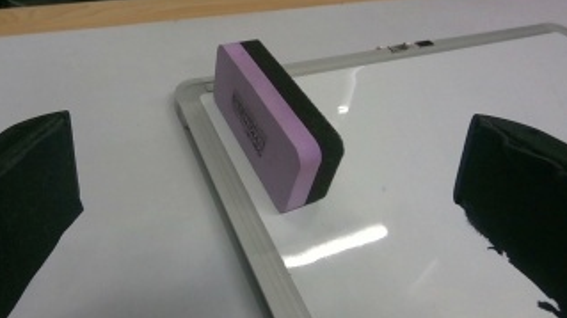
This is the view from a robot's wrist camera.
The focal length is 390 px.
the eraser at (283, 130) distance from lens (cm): 19.8
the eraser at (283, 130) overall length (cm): 11.1
